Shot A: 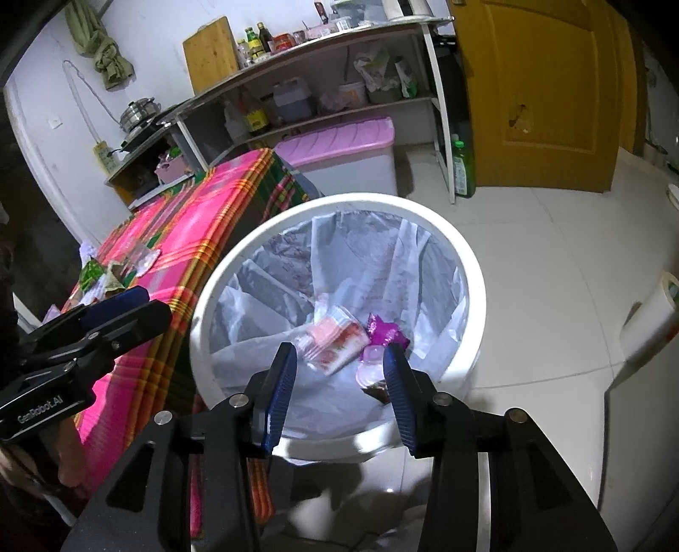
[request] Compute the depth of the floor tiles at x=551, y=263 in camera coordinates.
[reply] 63.7 centimeters
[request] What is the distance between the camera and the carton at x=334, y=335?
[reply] 29.2 centimeters
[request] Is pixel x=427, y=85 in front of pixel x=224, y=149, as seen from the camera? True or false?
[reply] true
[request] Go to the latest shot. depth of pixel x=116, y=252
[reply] 40.1 centimeters
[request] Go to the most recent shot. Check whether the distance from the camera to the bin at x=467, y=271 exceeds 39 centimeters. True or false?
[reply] false
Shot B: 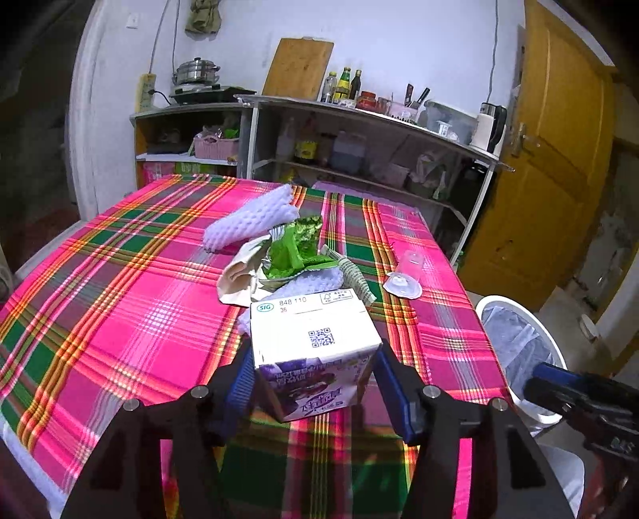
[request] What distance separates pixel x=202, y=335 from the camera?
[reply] 17.6 centimeters
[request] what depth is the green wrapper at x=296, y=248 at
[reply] 20.3 centimeters
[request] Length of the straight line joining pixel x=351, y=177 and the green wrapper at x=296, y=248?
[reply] 107.9 centimeters
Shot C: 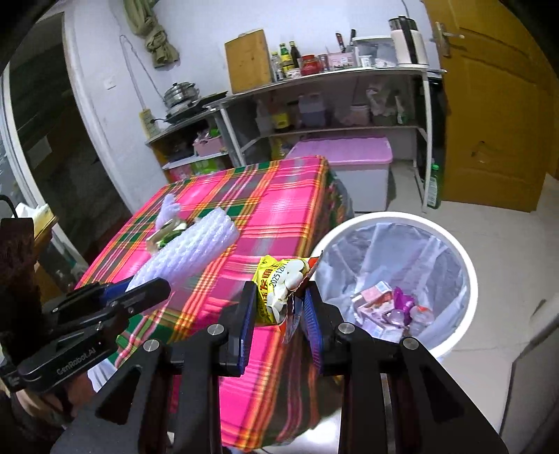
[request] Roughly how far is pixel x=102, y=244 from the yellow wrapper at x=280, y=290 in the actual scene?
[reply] 273.6 centimeters
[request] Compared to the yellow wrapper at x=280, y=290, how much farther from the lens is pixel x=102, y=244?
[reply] 179.4 centimeters
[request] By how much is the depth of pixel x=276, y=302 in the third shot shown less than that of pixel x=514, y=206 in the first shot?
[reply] 73.6 centimeters
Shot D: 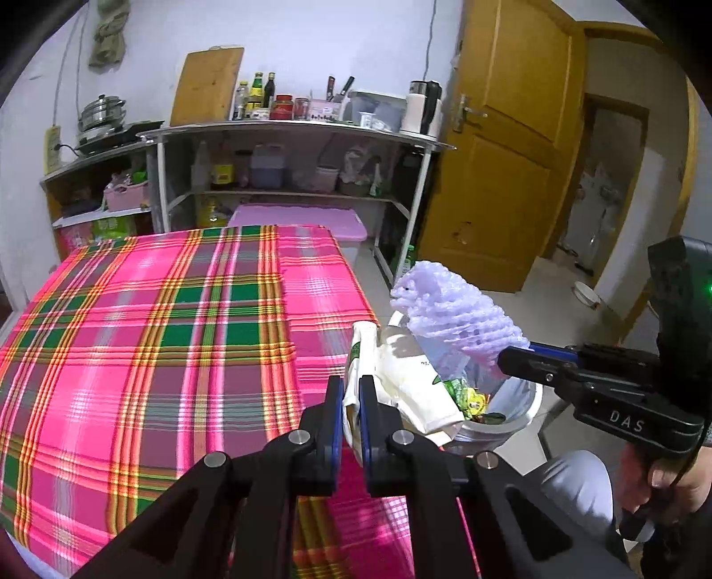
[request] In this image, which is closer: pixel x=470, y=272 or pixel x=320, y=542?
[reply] pixel x=320, y=542
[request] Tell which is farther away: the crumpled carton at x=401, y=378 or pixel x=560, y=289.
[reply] pixel x=560, y=289
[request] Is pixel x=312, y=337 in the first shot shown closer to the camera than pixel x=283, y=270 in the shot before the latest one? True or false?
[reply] false
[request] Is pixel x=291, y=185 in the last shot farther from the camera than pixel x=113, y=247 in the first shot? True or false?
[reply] true
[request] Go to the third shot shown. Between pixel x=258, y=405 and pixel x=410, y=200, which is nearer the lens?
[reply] pixel x=258, y=405
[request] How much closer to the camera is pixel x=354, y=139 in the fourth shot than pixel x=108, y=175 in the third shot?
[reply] 16.1 centimeters
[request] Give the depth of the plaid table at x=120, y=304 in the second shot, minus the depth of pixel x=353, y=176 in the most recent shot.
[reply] -97.5 centimeters
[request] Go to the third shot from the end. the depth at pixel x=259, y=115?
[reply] 85.5 centimeters
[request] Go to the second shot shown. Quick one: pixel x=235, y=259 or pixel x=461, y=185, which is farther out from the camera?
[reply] pixel x=461, y=185
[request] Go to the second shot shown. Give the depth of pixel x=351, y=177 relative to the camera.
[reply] 115.0 centimeters
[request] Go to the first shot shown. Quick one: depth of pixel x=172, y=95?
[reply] 102.8 centimeters
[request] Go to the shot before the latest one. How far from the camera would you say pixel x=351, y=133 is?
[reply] 113.2 centimeters
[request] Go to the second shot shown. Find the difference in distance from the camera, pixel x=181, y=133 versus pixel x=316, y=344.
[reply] 88.8 centimeters
